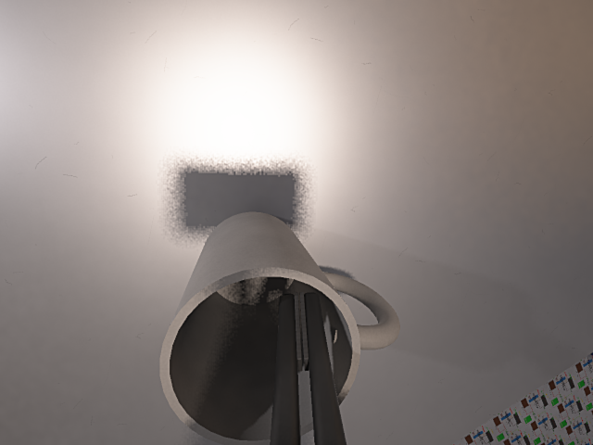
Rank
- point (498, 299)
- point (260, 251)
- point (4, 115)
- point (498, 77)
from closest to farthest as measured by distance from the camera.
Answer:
point (260, 251) < point (4, 115) < point (498, 77) < point (498, 299)

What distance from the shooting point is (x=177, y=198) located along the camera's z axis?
0.20 meters

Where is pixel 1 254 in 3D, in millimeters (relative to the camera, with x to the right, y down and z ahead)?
(-175, 19, 185)

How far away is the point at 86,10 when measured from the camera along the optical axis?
0.17 metres

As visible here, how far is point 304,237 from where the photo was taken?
216 millimetres

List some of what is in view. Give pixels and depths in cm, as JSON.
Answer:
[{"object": "mug", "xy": [243, 330], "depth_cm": 18.1}]

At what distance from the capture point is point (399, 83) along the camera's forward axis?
20.7 centimetres

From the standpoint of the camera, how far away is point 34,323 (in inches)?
7.71

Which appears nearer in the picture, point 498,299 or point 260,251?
point 260,251

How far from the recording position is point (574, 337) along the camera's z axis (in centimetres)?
27.7

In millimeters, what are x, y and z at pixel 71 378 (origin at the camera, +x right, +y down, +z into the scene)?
(-149, 103, 207)

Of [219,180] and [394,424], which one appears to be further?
[394,424]

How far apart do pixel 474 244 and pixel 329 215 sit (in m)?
0.12

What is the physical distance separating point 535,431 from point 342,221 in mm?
2039

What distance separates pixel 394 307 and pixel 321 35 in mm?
195

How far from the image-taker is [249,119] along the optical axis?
19.5 centimetres

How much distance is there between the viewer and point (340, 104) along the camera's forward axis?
0.20 m

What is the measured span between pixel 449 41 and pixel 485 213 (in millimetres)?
125
